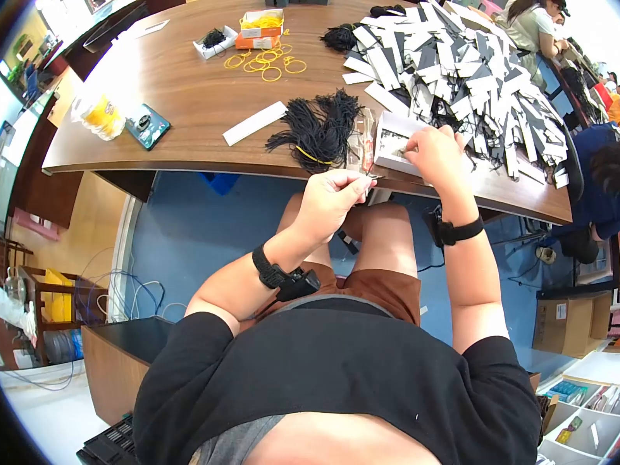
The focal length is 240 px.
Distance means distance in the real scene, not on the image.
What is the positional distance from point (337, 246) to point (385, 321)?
830 millimetres

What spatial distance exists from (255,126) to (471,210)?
38.5 cm

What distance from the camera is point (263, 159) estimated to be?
0.388 m

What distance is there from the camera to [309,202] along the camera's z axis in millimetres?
292

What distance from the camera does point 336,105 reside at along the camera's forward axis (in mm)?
386

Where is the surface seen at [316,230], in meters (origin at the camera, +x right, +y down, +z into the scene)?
(0.008, -0.002, 0.286)

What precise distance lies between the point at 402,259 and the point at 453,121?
32.7 centimetres

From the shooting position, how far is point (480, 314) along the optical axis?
28.3 cm

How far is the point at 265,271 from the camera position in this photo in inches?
12.54

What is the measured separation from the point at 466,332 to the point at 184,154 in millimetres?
569

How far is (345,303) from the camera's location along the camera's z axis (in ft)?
1.533

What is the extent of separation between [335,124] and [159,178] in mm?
1185

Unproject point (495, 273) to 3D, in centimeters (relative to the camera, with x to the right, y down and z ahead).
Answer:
(28.1, 6.6, 28.2)

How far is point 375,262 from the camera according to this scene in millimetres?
521

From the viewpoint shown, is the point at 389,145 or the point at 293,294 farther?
the point at 389,145

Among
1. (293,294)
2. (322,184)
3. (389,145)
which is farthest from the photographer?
(389,145)

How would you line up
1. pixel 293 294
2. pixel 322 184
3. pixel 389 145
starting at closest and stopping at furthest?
pixel 322 184, pixel 293 294, pixel 389 145

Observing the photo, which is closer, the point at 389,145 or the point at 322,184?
the point at 322,184

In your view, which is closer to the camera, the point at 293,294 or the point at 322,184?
the point at 322,184

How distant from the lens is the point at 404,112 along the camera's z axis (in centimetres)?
39.8

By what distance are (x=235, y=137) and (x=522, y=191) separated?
0.631 metres

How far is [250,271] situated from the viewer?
0.324 meters

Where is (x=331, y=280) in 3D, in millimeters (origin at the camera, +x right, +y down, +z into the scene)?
(49, 112, 555)
